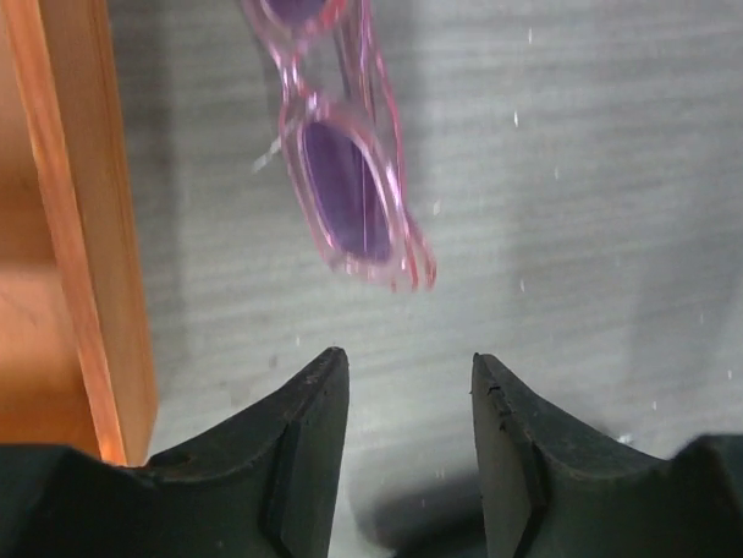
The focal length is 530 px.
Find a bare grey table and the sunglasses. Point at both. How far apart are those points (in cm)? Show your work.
Bare grey table: at (631, 245), depth ≈ 22.7 cm
Sunglasses: at (350, 196), depth ≈ 18.7 cm
Difference in the image plane ≈ 11.7 cm
Depth difference = 22.7 − 18.7 = 4.0 cm
Straight-line distance = √(difference in the image plane² + depth difference²) = √(11.7² + 4.0²) = 12.4 cm
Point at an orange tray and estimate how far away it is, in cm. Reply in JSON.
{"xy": [82, 220], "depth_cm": 12.9}
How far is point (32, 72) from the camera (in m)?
0.110
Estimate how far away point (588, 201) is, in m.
0.211
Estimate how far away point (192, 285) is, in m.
0.194
